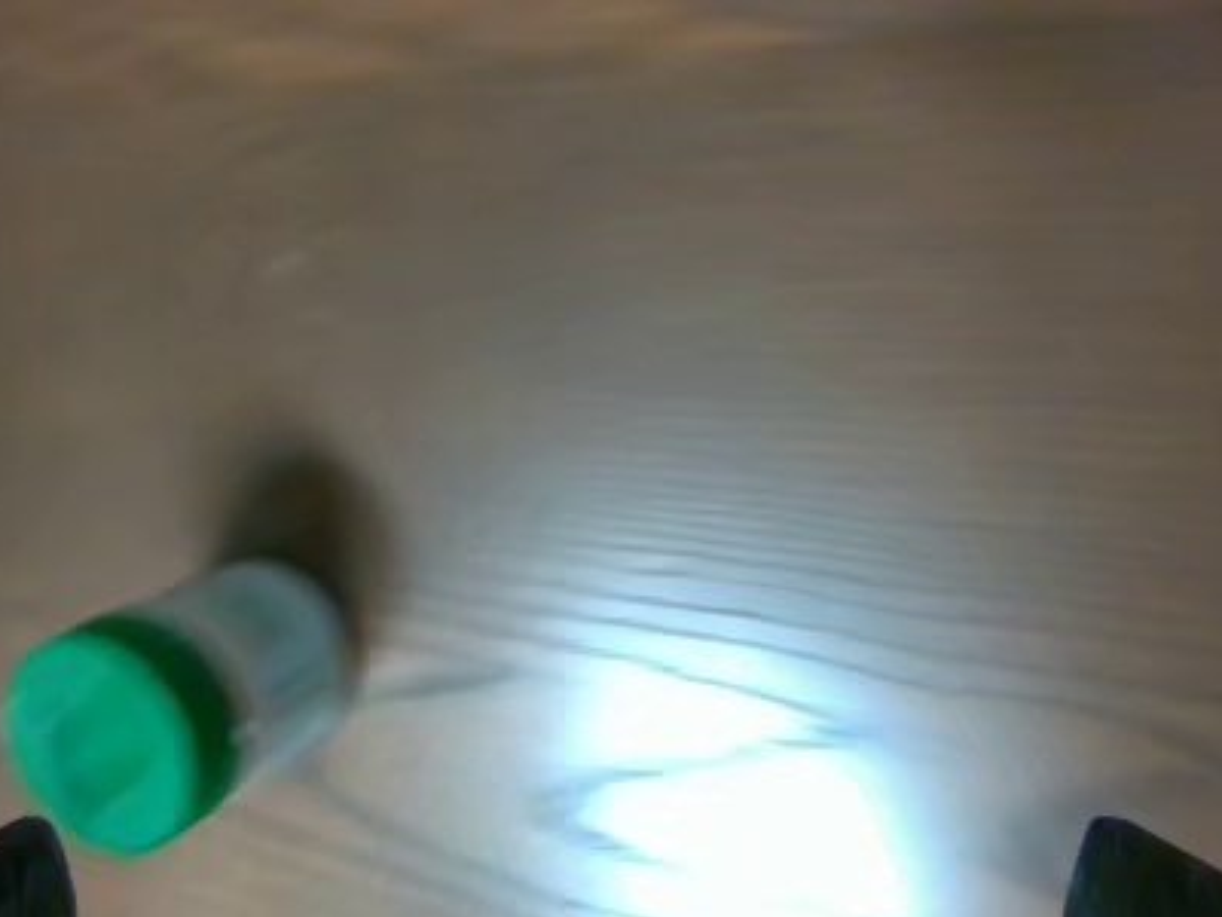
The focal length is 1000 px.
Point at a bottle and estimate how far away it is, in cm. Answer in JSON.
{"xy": [181, 692], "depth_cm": 26.4}
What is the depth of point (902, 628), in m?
0.27
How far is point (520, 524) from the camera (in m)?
0.30
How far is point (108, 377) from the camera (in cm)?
34.3
